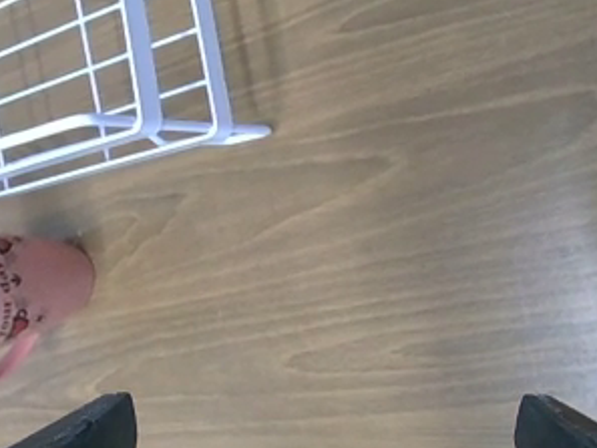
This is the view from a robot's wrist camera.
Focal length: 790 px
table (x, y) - (322, 416)
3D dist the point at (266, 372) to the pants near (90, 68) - not found
